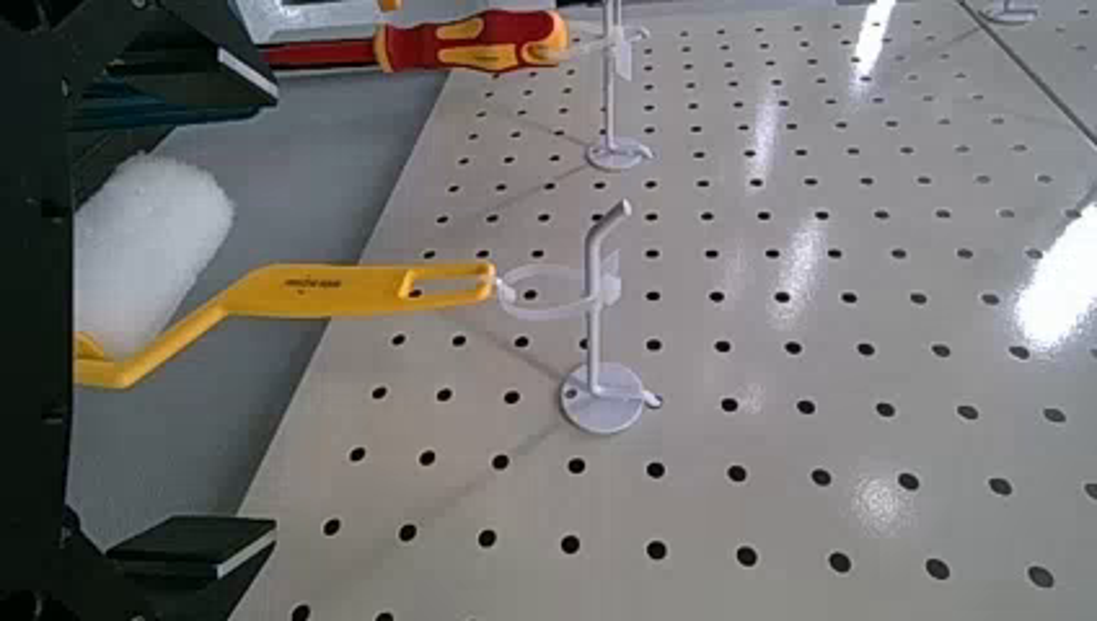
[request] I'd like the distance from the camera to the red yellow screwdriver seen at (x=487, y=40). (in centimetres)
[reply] The red yellow screwdriver seen at (x=487, y=40) lies at roughly 28.1cm from the camera.
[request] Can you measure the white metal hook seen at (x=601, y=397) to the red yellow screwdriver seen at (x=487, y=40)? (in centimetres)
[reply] distance from the white metal hook seen at (x=601, y=397) to the red yellow screwdriver seen at (x=487, y=40) is roughly 18.8cm
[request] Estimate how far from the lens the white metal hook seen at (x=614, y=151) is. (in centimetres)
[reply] The white metal hook seen at (x=614, y=151) is at a depth of 33.7cm.
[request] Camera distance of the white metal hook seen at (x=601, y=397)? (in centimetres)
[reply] The white metal hook seen at (x=601, y=397) lies at roughly 22.2cm from the camera.
